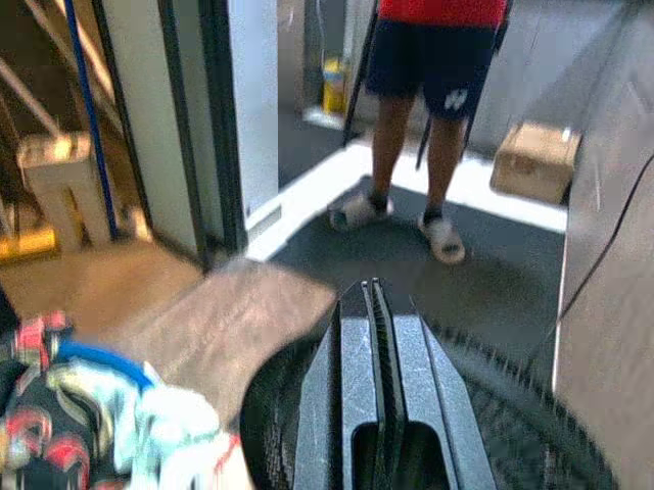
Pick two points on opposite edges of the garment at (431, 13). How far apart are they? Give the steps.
Actual size: about 31.2 cm
Edge pixels: (379, 13), (504, 13)
Apparent size = 504 - 379 = 125 px
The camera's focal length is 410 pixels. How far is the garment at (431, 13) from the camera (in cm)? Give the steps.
Depth = focal length * actual size / apparent size = 410 * 31.2 / 125 = 102.3 cm
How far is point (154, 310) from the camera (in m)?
1.070
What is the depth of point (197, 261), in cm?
118.7
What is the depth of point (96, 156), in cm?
118.3
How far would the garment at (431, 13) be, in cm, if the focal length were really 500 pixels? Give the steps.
Depth = focal length * actual size / apparent size = 500 * 31.2 / 125 = 124.8 cm
